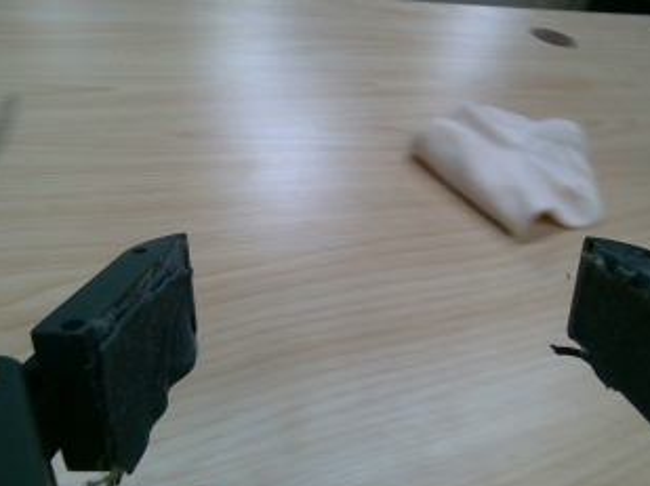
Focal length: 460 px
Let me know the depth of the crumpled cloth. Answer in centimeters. The crumpled cloth sits 24.2cm from the camera.
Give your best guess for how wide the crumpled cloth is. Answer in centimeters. Side to side, the width of the crumpled cloth is about 11.2cm.
